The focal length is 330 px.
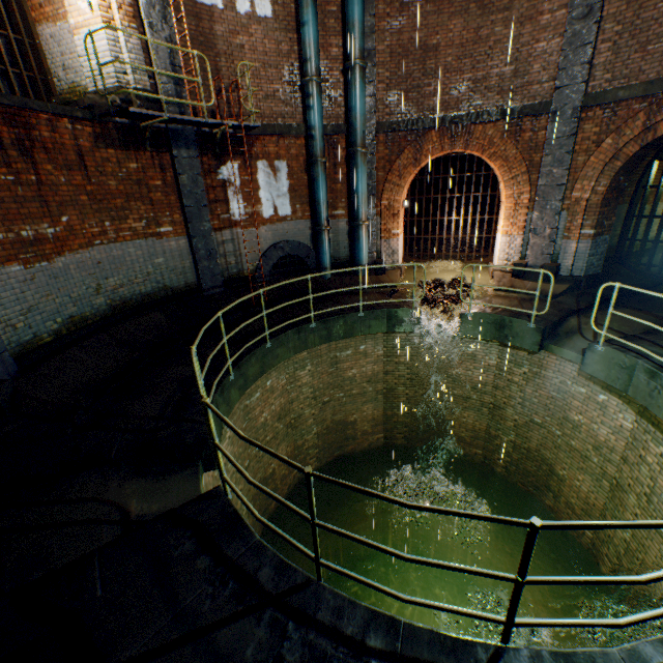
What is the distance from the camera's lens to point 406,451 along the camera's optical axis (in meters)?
11.3

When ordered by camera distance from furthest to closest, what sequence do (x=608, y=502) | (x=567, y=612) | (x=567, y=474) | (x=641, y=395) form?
1. (x=567, y=612)
2. (x=567, y=474)
3. (x=608, y=502)
4. (x=641, y=395)

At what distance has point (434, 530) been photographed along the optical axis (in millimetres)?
12422

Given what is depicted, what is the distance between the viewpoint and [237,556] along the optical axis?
9.98 feet

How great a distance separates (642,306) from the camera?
28.8 feet

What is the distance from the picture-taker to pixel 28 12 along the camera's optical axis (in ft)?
25.8

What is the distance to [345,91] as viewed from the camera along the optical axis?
32.8 feet

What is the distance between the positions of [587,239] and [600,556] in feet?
25.9

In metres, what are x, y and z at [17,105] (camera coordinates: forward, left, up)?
(5.62, 5.33, 3.84)

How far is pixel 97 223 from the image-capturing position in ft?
23.6

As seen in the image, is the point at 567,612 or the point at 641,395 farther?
the point at 567,612

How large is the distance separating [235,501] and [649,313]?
10.9 m

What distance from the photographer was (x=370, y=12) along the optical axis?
9188 millimetres

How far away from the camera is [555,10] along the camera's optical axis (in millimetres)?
8234

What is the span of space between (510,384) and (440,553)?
807cm

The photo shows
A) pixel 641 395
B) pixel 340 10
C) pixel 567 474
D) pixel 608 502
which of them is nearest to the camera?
pixel 641 395

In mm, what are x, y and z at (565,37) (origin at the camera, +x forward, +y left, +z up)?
(8172, -5759, 7240)

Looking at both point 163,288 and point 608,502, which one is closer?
point 608,502

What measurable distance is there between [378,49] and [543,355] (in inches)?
381

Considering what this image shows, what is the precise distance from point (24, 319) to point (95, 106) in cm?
455

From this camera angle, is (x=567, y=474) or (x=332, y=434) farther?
(x=332, y=434)

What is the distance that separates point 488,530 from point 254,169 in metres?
13.6

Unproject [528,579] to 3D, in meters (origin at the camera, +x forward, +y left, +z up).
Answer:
(2.10, -1.25, -1.57)
